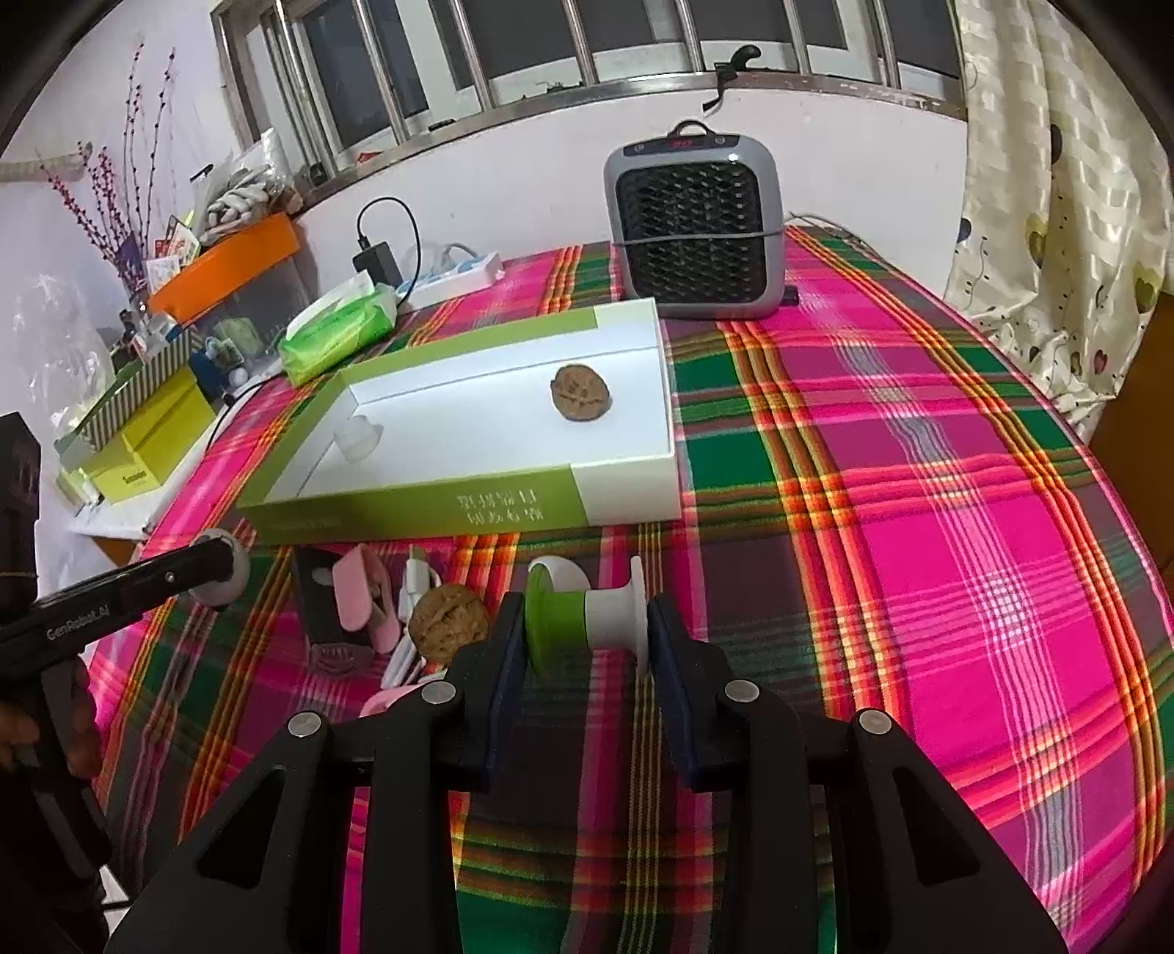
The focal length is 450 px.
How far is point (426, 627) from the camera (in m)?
0.15
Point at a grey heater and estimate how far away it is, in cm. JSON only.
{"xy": [695, 207], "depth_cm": 23.8}
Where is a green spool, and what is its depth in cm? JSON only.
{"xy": [556, 617], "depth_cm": 11.2}
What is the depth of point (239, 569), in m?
0.17
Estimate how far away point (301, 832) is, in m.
0.04
